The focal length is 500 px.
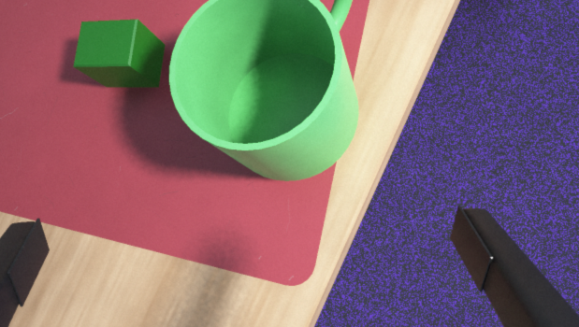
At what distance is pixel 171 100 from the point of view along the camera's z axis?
0.323 metres

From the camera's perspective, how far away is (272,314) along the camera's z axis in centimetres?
28.1

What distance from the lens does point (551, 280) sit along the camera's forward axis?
3.225 ft

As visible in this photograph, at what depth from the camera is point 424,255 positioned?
3.415 ft

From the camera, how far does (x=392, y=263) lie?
1.051 m

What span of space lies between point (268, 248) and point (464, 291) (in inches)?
32.72

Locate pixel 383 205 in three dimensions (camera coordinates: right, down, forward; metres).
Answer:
(0.200, 0.089, 1.079)

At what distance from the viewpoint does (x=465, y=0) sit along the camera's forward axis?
113.1cm

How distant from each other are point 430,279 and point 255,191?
0.822m

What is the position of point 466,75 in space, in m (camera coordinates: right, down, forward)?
(0.378, -0.190, 1.097)

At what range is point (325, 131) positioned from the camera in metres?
0.236

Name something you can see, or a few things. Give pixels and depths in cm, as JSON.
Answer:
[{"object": "block", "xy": [120, 53], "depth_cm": 29.3}, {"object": "mug", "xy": [270, 74], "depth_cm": 30.7}]

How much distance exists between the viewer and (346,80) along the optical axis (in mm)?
235
